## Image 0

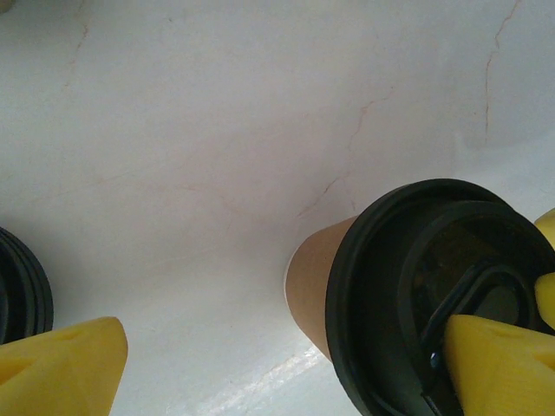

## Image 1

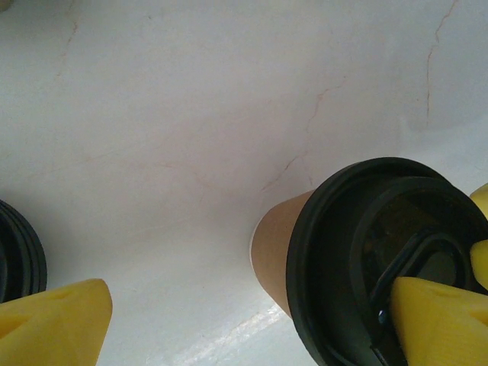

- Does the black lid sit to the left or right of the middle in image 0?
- right
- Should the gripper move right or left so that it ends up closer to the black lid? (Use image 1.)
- right
